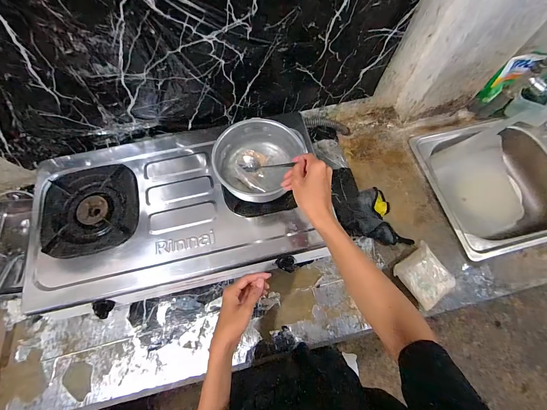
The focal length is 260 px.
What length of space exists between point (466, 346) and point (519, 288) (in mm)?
830

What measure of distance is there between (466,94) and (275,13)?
0.60 meters

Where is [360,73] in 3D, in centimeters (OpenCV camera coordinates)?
(22.4, -33.9, 66.4)

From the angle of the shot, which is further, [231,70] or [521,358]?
[521,358]

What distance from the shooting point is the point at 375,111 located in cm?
82.4

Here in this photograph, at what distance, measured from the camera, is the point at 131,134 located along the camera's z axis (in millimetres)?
675

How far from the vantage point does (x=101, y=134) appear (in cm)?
64.7

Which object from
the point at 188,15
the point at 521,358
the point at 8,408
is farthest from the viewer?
the point at 521,358

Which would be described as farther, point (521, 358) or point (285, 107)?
point (521, 358)

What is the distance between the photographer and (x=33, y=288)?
54.3cm

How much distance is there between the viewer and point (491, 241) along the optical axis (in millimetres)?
674

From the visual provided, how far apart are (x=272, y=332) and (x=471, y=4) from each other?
0.81 m

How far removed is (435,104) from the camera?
0.74 meters

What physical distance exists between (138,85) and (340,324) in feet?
2.33

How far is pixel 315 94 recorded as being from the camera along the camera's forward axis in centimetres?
69.9

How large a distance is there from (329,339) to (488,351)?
1.15m

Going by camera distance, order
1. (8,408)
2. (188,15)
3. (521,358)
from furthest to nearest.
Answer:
(521,358) > (8,408) > (188,15)

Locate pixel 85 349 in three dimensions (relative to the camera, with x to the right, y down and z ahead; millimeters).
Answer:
(-441, 340, 605)

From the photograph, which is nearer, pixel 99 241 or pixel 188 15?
pixel 188 15

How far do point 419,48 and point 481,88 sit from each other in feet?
0.77

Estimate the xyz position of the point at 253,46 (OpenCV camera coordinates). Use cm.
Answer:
(-4.2, -32.8, 53.1)

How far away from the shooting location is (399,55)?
25.38 inches

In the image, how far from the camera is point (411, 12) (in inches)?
21.04
